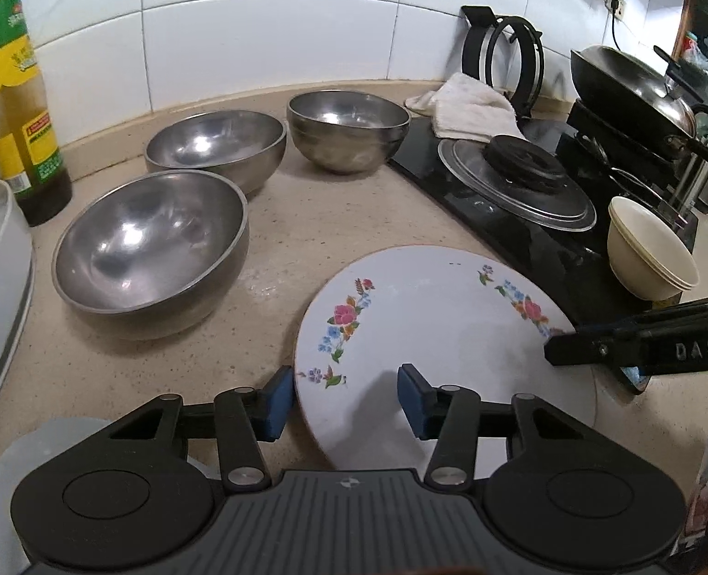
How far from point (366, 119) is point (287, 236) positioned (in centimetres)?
16.4

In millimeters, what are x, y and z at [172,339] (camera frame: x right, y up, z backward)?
(-103, -29, -173)

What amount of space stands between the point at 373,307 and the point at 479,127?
0.35m

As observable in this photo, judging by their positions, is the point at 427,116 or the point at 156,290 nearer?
the point at 156,290

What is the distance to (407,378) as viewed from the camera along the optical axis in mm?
133

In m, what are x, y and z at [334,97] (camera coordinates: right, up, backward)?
(-0.019, 0.195, -0.314)

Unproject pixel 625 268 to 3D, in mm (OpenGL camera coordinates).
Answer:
(234, 18, -228)

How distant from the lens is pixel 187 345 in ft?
0.57

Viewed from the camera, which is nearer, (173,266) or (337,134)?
(173,266)

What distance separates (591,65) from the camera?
389 mm

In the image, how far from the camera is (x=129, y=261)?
0.17 metres

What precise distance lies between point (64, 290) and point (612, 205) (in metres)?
0.39

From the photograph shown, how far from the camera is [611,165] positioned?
0.46 m

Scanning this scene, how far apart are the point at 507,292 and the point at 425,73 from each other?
1.452 ft

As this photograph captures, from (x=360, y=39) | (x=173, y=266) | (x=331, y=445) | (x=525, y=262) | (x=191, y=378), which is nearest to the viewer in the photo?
(x=331, y=445)

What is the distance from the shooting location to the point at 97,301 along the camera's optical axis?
14.4cm

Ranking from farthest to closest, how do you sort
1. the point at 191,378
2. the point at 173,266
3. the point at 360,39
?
the point at 360,39 → the point at 173,266 → the point at 191,378

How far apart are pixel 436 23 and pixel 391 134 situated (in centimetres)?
32.7

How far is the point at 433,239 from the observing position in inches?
10.24

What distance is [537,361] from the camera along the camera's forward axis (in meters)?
0.17

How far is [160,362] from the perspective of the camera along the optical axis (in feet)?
0.54

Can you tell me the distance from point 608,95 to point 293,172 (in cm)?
54.7

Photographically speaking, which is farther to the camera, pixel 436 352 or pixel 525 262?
pixel 525 262
